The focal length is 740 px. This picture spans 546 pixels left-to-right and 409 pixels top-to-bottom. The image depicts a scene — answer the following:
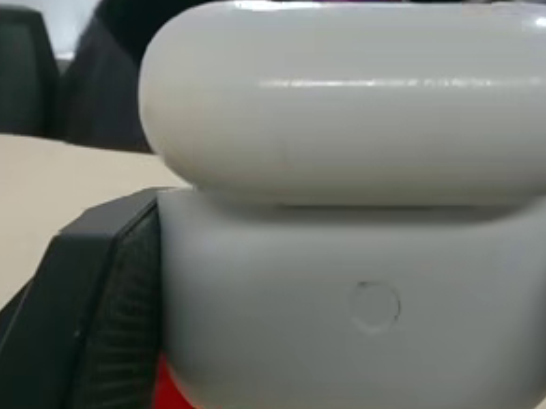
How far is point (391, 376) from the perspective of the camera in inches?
3.40

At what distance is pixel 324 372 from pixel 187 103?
0.035 metres

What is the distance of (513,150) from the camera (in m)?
0.079

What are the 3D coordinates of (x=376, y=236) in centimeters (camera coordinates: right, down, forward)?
(1.2, 0.4, 8.6)

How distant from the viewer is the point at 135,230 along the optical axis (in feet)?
0.278

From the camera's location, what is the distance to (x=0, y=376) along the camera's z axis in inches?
2.56

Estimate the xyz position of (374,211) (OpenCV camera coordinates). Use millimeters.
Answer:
(12, 1, 87)

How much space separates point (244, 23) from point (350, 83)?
14 mm

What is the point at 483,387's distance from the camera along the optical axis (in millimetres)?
86

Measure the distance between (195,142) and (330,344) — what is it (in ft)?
0.093

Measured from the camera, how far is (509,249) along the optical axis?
84 mm

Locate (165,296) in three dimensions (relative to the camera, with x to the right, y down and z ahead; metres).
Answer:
(-0.013, 0.011, 0.091)

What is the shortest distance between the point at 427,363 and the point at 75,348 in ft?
0.135

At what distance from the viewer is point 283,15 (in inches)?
3.28

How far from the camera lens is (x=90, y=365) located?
6.7 centimetres

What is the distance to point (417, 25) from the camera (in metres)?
0.082

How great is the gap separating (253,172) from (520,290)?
34 mm
